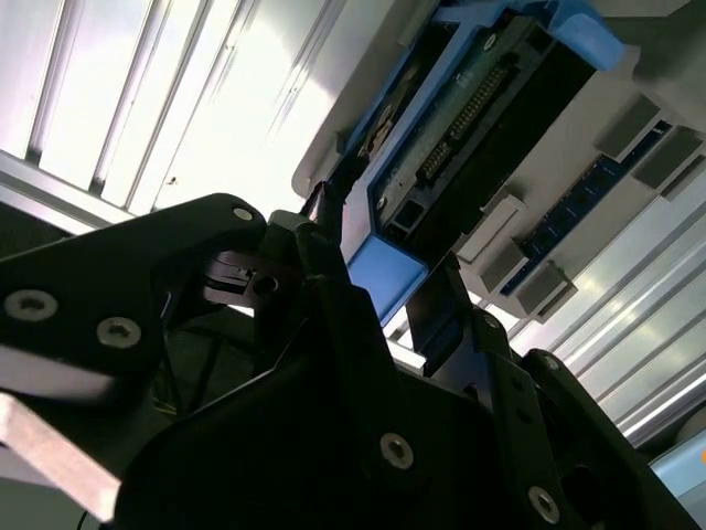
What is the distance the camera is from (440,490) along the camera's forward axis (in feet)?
0.22

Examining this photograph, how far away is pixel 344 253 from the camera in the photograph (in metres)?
0.13

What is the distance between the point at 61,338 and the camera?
5.9 centimetres

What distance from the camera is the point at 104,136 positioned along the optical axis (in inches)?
10.61

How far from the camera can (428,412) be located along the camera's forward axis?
0.08 meters

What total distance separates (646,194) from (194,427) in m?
0.32

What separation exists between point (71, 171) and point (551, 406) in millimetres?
303

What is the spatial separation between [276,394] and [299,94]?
223 millimetres

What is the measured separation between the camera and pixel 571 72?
108 mm

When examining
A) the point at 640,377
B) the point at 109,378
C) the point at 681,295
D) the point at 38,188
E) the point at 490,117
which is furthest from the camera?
the point at 640,377

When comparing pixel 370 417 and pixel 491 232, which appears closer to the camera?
pixel 370 417

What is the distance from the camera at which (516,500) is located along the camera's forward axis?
0.07 metres

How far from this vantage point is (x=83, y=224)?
0.971 ft

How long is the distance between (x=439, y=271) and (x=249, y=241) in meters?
0.06

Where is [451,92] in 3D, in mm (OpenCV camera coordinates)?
(31, -52, 132)

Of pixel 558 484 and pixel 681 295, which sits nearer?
pixel 558 484

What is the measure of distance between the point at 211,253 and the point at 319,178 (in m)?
0.18

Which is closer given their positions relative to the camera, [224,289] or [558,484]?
[558,484]

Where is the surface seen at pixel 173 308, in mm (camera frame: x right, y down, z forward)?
(-36, 9, 89)

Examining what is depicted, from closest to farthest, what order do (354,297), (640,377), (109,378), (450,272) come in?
1. (109,378)
2. (354,297)
3. (450,272)
4. (640,377)

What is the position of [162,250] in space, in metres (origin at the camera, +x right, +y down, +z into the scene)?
(-0.036, -0.002, 0.082)

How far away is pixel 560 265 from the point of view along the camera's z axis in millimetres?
313

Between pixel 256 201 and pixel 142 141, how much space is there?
0.257 ft
